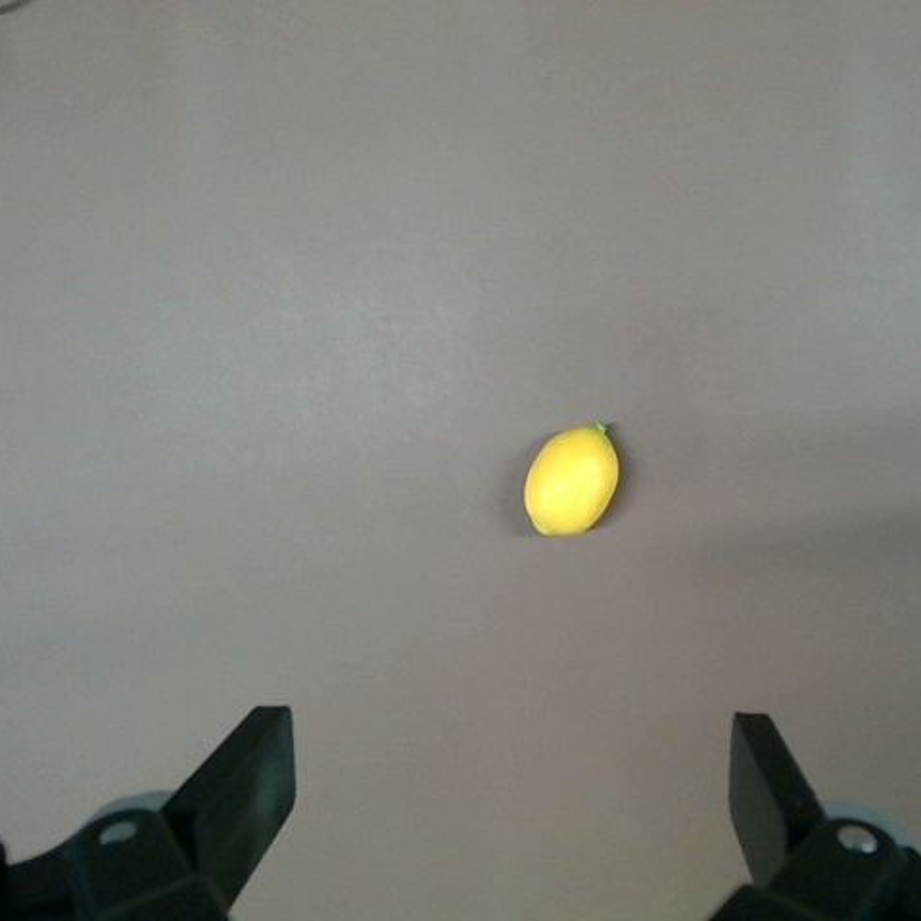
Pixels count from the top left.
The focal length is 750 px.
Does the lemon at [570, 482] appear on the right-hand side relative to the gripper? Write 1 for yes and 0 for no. 1
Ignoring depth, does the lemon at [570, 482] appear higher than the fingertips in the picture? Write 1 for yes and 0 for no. 1
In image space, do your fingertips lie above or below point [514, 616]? below
